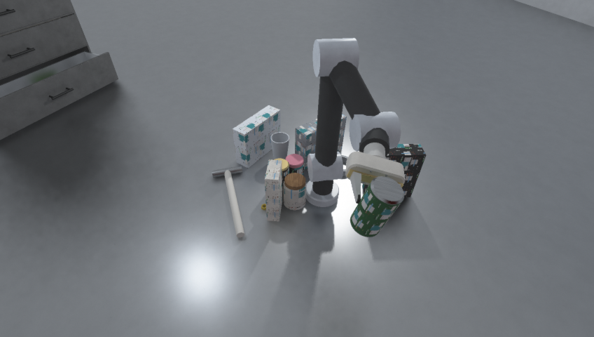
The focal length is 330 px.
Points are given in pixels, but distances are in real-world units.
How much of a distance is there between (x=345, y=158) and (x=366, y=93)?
0.510m

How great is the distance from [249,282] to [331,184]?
0.409 m

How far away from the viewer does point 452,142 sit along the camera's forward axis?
4.665 feet

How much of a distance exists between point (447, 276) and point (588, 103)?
1.487 meters

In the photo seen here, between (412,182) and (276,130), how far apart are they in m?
0.559

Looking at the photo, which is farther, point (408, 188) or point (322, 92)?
point (408, 188)

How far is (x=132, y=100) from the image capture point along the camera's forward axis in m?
1.615

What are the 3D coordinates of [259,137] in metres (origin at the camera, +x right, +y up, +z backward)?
(-0.143, 0.116, -1.242)

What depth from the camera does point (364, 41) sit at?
2293 mm

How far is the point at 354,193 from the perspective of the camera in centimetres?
65.9

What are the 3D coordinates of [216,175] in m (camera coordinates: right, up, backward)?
(-0.299, -0.025, -1.204)

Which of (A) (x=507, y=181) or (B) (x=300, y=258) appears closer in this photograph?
(B) (x=300, y=258)

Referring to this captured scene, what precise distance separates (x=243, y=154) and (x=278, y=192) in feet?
1.030

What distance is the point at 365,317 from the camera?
2.760 feet

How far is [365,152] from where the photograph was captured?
0.743 meters

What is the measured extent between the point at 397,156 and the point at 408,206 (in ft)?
0.679

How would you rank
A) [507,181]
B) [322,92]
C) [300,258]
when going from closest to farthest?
[322,92], [300,258], [507,181]

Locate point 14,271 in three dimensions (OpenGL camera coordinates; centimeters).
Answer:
(-79.4, -28.8, -91.4)

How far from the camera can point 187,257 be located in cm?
96.1

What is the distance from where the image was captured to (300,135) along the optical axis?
1.182 meters

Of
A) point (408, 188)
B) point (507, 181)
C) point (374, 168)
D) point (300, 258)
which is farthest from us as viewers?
point (507, 181)

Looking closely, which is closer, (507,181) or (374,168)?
(374,168)

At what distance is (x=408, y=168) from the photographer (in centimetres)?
106.9
